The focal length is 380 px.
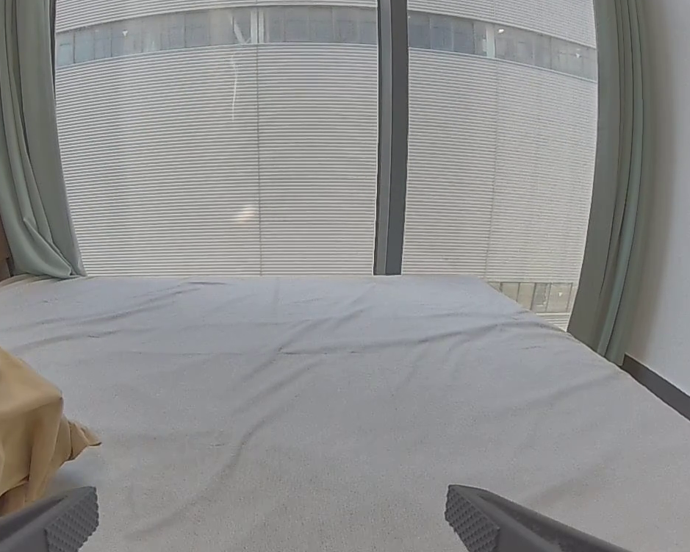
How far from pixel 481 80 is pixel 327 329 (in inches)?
48.09

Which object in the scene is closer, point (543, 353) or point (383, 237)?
point (543, 353)

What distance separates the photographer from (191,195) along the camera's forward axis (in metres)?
1.46

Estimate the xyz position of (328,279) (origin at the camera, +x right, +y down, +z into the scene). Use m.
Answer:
(-0.061, 0.013, 1.414)

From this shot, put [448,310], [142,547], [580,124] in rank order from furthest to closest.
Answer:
[580,124]
[448,310]
[142,547]

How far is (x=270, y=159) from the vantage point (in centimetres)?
149.0

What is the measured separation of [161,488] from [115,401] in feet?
0.78

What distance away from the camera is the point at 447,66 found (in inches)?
56.04

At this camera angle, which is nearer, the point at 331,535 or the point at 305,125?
the point at 331,535

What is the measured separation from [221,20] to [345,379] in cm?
145.8

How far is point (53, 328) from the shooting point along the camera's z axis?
2.621 ft

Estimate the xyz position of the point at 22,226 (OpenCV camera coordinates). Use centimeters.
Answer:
(-123.1, -21.4, 113.7)

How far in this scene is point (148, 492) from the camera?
0.38 metres

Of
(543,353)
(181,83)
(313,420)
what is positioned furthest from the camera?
(181,83)

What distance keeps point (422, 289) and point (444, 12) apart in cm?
110.3

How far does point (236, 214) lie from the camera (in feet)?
4.96

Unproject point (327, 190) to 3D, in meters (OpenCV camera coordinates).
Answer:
(-0.067, -0.351, 1.561)

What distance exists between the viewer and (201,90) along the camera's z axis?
137.6cm

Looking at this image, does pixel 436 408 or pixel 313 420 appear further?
pixel 436 408

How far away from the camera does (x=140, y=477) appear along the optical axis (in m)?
0.40

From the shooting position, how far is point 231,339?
2.777 feet

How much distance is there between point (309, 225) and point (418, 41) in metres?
0.86

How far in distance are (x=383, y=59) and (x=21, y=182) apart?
58.87 inches
